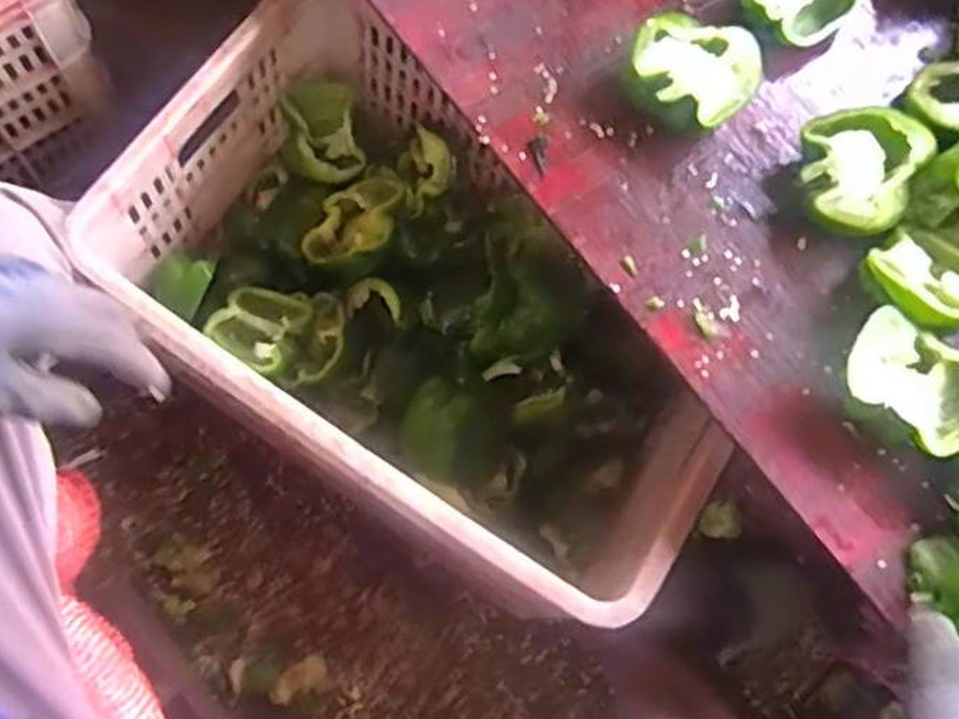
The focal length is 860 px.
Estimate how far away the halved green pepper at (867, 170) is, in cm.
58.5
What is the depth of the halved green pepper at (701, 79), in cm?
60.7
